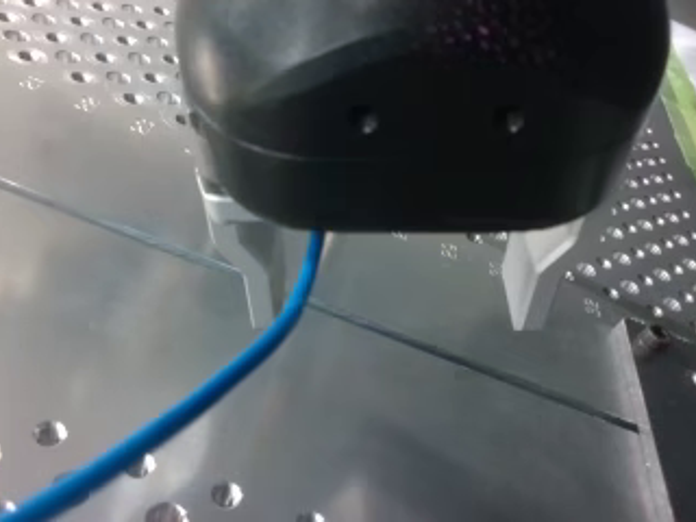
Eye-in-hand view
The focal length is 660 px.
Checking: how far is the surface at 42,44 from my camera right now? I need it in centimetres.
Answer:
25.4cm
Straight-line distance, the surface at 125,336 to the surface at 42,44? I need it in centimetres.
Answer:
14.5cm
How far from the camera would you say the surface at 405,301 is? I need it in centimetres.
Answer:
21.8cm
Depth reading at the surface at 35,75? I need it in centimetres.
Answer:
23.9cm
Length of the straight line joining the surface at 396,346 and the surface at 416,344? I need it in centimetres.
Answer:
0.8cm
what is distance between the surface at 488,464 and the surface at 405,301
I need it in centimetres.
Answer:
6.1cm
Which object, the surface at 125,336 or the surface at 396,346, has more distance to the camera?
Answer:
the surface at 396,346
